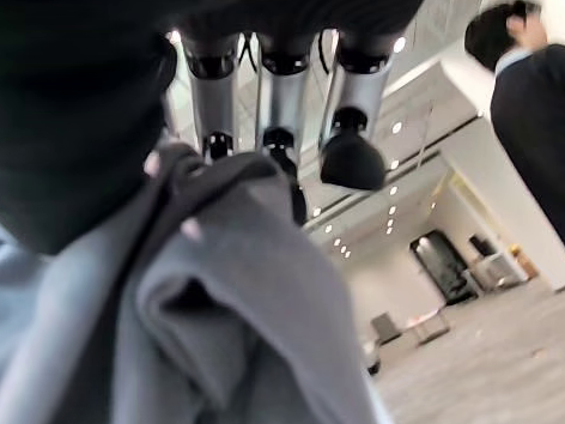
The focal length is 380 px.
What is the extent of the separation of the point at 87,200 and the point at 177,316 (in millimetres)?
26

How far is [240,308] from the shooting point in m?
0.064

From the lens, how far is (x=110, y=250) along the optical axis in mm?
62

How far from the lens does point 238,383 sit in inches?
2.71

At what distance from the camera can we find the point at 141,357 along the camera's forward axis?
61 millimetres

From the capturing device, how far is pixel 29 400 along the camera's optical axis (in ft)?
0.186

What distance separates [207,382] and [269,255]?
0.96 inches

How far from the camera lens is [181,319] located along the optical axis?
0.063m

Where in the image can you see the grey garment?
[172, 353]

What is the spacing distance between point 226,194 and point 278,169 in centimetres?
1.8

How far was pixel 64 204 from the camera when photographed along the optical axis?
0.201ft

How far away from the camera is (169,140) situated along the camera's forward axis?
82mm

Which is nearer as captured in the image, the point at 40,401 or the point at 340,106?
the point at 40,401

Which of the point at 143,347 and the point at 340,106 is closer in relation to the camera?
the point at 143,347

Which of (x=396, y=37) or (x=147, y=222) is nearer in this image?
(x=147, y=222)

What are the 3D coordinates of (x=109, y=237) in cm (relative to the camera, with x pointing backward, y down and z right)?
(-6.3, 0.5, -3.0)

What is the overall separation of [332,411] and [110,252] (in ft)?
0.154

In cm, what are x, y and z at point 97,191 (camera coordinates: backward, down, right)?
(-6.3, -0.4, -3.2)
